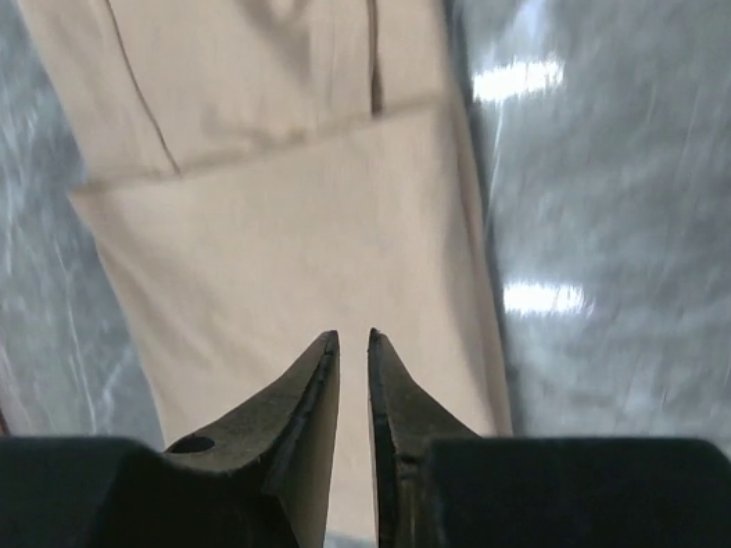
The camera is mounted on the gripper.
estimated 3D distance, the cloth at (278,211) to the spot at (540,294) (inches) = 5.0
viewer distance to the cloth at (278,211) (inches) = 10.3
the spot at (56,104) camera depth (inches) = 12.9
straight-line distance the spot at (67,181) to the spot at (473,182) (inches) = 10.7
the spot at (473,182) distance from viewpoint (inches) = 8.1
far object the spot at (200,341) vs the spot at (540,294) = spot at (200,341)
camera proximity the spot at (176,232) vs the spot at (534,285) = spot at (534,285)
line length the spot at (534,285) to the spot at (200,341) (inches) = 8.1
